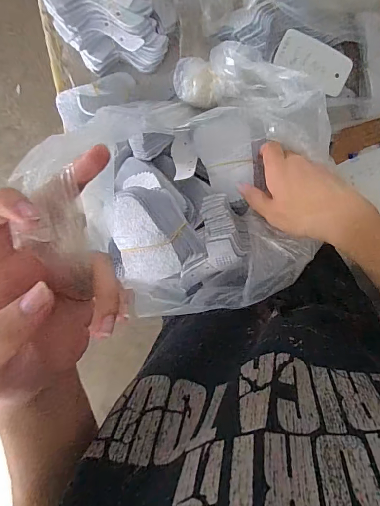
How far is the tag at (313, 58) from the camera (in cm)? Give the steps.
Edges: (280, 42), (346, 81)
Actual span ≈ 10.3 cm
Span in pixels = √((346 − 280)² + (81 − 42)²) = 77 px
Focal length ≈ 370 px
Distance = focal length × actual span ÷ span in pixels = 370 × 10.3 ÷ 77 = 49.5 cm
